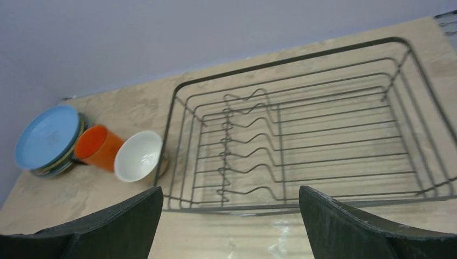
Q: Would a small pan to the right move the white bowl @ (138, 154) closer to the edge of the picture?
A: Yes.
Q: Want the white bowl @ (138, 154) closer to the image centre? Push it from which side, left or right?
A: Left.
